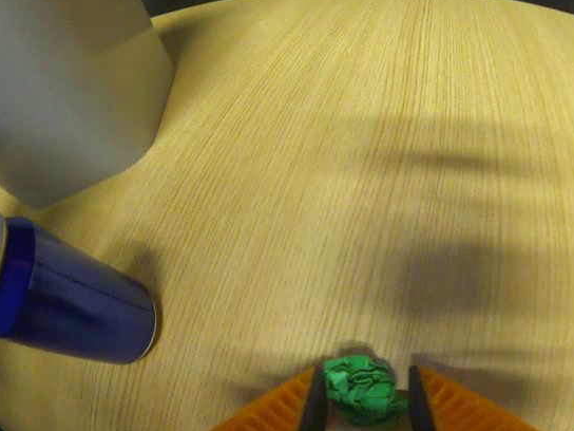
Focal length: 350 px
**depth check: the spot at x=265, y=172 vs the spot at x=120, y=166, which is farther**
The spot at x=120, y=166.

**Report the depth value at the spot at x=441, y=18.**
29.6 centimetres.

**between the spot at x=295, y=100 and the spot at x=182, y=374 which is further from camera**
The spot at x=295, y=100.

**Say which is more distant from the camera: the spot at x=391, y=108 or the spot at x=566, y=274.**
The spot at x=391, y=108.

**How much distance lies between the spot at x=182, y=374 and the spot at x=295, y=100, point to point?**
23.3 centimetres.

